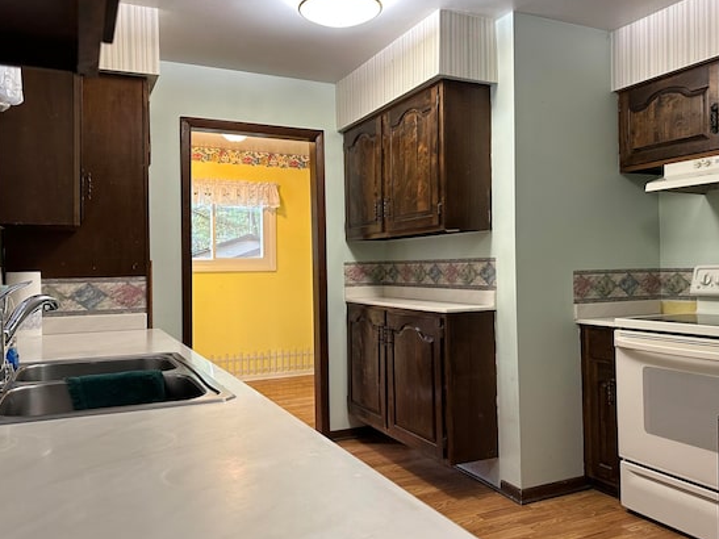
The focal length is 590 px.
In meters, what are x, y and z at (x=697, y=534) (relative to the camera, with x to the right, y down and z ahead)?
(1.29, 1.01, 2.31)

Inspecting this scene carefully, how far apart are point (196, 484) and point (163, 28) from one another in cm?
272

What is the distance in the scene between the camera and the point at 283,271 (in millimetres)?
5938

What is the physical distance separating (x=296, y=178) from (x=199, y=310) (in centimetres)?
164

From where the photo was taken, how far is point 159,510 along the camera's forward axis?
624 millimetres

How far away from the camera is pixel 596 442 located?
287 centimetres

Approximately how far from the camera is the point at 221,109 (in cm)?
349

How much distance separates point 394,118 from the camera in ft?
10.6

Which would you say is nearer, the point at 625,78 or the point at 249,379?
the point at 625,78

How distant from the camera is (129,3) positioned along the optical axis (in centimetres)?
262

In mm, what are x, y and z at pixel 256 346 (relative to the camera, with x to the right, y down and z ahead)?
(-1000, 748, 5795)

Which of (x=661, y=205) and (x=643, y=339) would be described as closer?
(x=643, y=339)

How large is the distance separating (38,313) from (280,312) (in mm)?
3455

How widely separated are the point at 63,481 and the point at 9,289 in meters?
0.76

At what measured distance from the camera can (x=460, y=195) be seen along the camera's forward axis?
287cm

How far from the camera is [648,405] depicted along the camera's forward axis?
2.49m

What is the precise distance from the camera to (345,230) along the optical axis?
3837 mm

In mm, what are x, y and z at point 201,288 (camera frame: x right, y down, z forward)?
(-1490, 179, 5599)

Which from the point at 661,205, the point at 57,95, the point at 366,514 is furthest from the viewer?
the point at 661,205

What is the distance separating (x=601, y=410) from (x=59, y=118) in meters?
2.65

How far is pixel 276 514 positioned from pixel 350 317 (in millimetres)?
3177

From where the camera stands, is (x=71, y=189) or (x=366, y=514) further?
(x=71, y=189)

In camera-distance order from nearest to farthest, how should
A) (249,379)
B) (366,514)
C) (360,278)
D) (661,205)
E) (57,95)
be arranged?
(366,514), (57,95), (661,205), (360,278), (249,379)
